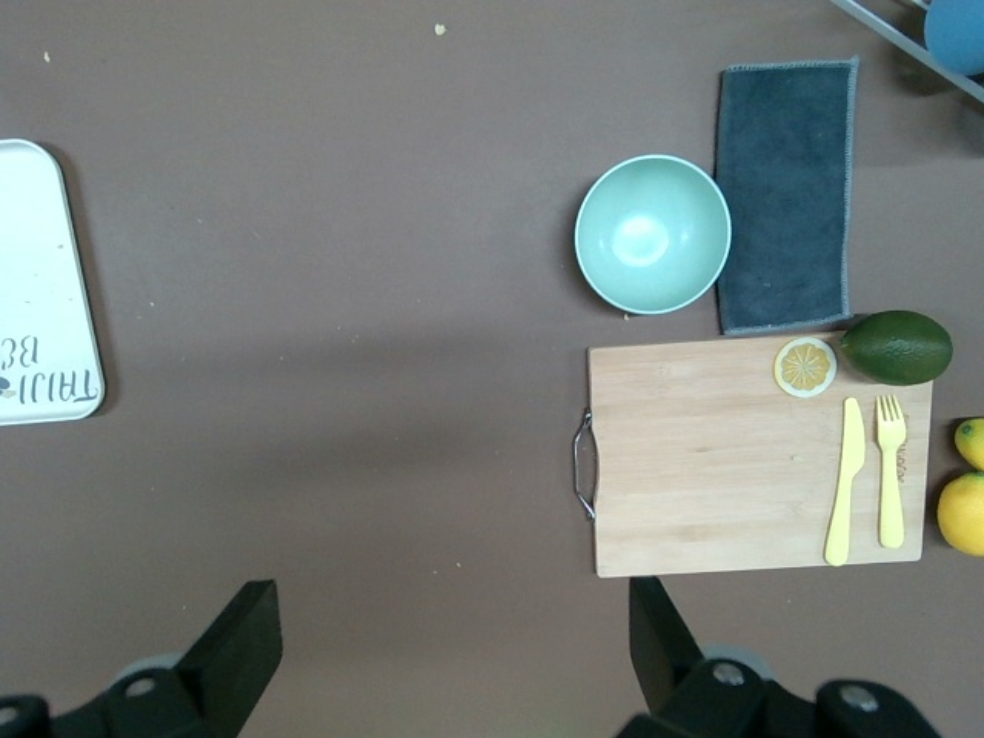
Query: Do you know how wide the lemon slice @ x=804, y=368 is? Answer in cm.
Result: approx. 5.9 cm
Query: Let me know the depth of the cutting board @ x=718, y=462. Answer in cm.
Result: approx. 58.6 cm
Query: distance the cutting board @ x=718, y=462 and the lemon slice @ x=804, y=368
Answer in cm.
Result: approx. 12.1 cm
